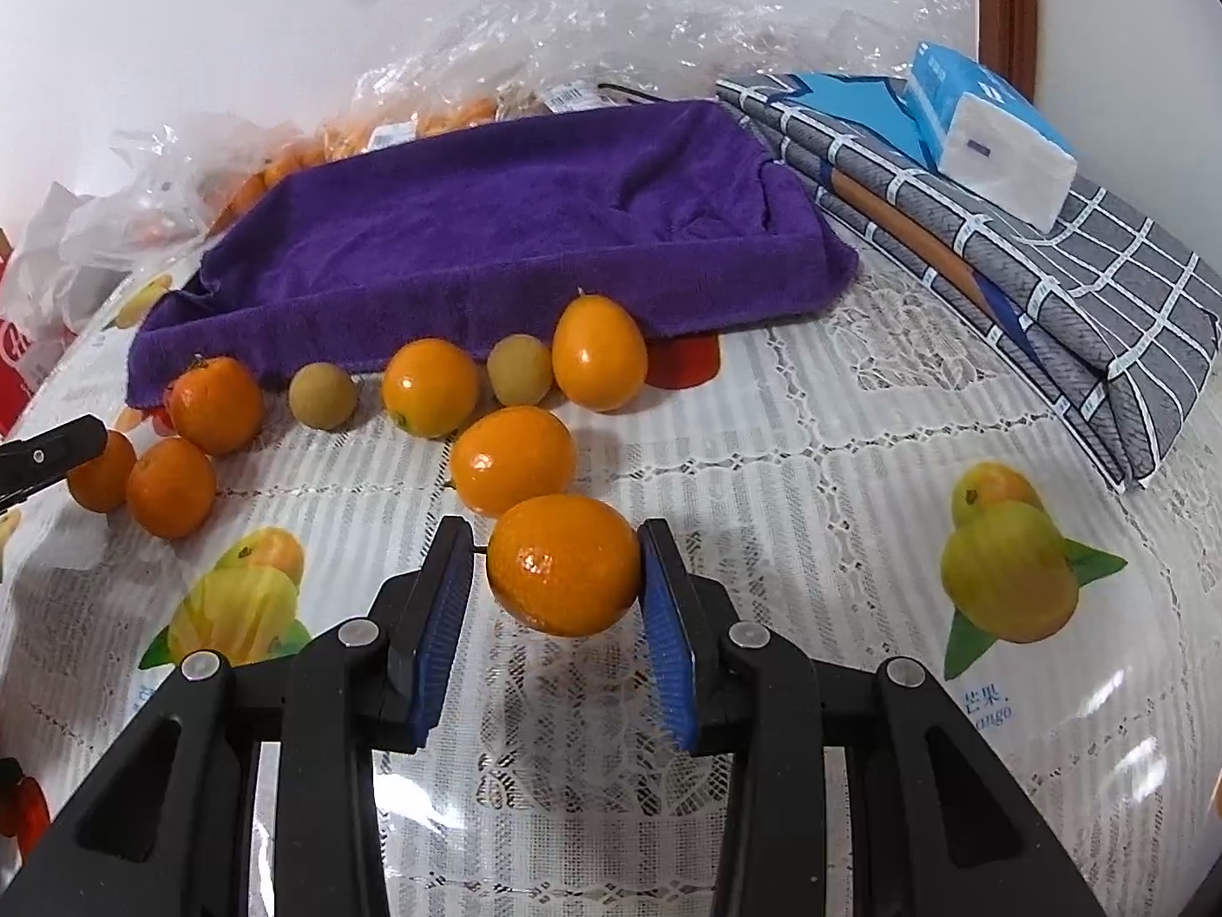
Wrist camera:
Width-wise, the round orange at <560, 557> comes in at 3 centimeters.
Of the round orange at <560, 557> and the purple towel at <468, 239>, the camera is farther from the purple towel.
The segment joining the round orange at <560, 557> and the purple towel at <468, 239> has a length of 22 centimeters.
